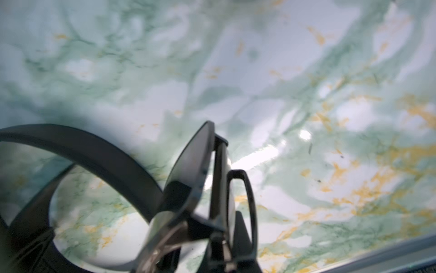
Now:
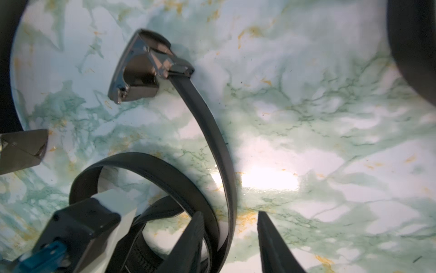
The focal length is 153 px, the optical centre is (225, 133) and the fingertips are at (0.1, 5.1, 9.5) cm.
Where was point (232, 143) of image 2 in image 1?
[78, 125]
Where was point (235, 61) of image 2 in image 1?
[15, 30]
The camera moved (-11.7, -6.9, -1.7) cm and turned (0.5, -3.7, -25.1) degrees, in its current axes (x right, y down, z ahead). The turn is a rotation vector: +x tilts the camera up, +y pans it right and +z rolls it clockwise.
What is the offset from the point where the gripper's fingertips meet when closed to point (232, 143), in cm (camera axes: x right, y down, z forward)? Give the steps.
Match in image 1: (78, 125)
Lens distortion: small
Without the rotation = (78, 125) rotated by (-0.5, 3.7, 25.1) degrees = (112, 71)
Parallax in x = 112 - 232 = -120 px
Pixels from centre = 112 - 225 = -113 px
Depth = (focal length · move right - pixels from centre · move ahead) / parallax = (153 · (-11.7) - (-113) · (-1.7)) / (-120) = (-1790.1 - 192.1) / (-120) = -1982.2 / (-120) = 16.5 cm
Right of the camera = (x - centre x) · depth / focal length = (232 - 225) · 16.5 / 153 = 0.8 cm
Down from the camera = (y - centre y) · depth / focal length = (143 - 133) · 16.5 / 153 = 1.1 cm
Offset = (right, down, depth) - fingertips = (0.8, 1.1, 16.5) - (0.1, 5.1, 9.5) = (0.7, -4.0, 7.0) cm
Would the fingertips close on that exact spot? no
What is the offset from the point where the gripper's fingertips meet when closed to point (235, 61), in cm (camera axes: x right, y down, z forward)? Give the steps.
Match in image 1: (15, 30)
Lens distortion: small
Without the rotation = (15, 30) rotated by (-0.5, 3.7, 25.1) degrees = (99, -32)
Parallax in x = 99 - 235 = -136 px
Pixels from centre = 99 - 225 = -126 px
Depth = (focal length · move right - pixels from centre · move ahead) / parallax = (153 · (-11.7) - (-126) · (-1.7)) / (-136) = (-1790.1 - 214.2) / (-136) = -2004.3 / (-136) = 14.7 cm
Right of the camera ≈ 1.0 cm
Down from the camera ≈ -6.5 cm
Offset = (right, down, depth) - fingertips = (1.0, -6.5, 14.7) - (0.1, 5.1, 9.5) = (0.9, -11.6, 5.2) cm
Would the fingertips close on that exact spot? no
